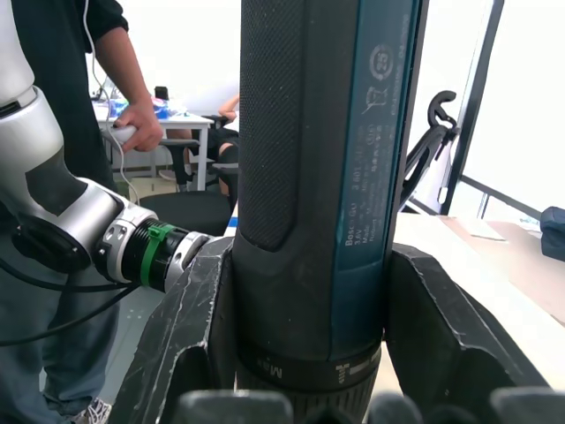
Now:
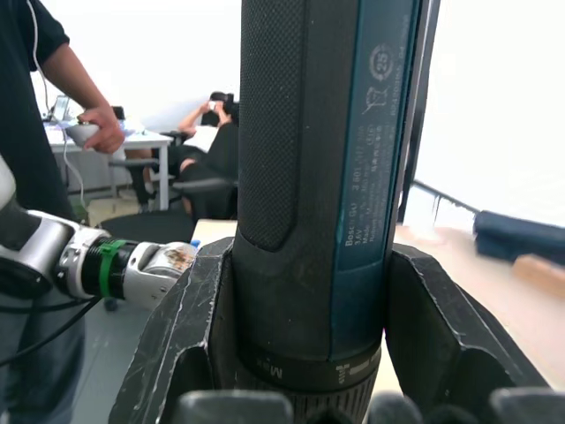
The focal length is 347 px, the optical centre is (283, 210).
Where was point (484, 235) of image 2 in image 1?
[552, 233]
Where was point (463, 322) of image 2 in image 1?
on the gripper
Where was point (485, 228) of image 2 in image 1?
[556, 225]
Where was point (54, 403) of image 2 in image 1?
[88, 367]
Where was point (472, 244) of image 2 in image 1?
[538, 241]
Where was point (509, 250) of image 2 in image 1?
out of view
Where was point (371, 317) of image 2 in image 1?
on the gripper
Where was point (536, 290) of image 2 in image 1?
out of view
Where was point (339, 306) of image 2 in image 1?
on the gripper
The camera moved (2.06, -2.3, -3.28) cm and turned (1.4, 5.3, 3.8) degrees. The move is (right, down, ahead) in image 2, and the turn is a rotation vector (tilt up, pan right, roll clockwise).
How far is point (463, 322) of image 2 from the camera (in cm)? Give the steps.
Same point in image 1: it moves with the camera, so can't triangulate
Depth: about 6.0 cm
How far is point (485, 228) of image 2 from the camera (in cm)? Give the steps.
Same point in image 1: (556, 225)
Lens distortion: small
With the camera's turn undone = (556, 225) rotated by (-1.4, -5.3, -3.8) degrees = (508, 216)
Shift in x = 508 - 485 = 23 px
Pixels from centre = 508 - 283 = 225 px
Depth = (focal length * move right - pixels from centre * move ahead) / shift = (347 * 2.06 - 225 * (-3.28)) / 23 = (714.82 - (-738)) / 23 = 1452.82 / 23 = 63.2 cm
